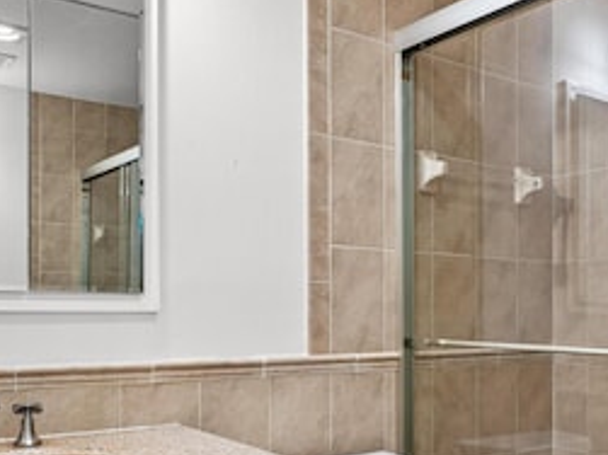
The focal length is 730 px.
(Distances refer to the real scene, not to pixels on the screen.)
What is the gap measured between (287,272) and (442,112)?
676 mm

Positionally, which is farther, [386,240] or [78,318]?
[386,240]

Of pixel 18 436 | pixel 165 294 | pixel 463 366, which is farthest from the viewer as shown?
pixel 463 366

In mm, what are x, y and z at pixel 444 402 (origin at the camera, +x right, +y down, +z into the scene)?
(406, 514, 2094)

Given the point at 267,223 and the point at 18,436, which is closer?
the point at 18,436

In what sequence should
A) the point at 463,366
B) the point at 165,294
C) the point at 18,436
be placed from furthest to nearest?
1. the point at 463,366
2. the point at 165,294
3. the point at 18,436

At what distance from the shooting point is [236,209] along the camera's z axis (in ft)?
6.11

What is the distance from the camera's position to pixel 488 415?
206 cm

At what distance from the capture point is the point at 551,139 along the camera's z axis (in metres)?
1.99

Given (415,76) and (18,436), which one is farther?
(415,76)

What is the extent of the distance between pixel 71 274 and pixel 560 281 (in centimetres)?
126

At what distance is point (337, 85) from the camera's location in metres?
2.09

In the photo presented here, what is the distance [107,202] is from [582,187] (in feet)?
3.94

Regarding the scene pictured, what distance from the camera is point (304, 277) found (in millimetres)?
1960

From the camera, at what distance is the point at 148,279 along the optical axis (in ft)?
5.57

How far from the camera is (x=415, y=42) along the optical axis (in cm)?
218

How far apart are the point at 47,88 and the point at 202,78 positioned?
38 centimetres

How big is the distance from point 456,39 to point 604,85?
1.42ft

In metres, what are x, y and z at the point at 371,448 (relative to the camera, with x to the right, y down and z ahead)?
(0.19, 0.63, 2.03)

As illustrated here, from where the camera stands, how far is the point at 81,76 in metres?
1.67

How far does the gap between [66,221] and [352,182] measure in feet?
2.68

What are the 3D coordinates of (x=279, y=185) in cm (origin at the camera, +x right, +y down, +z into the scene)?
(-7, -11, 194)

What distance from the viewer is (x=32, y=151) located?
63.0 inches
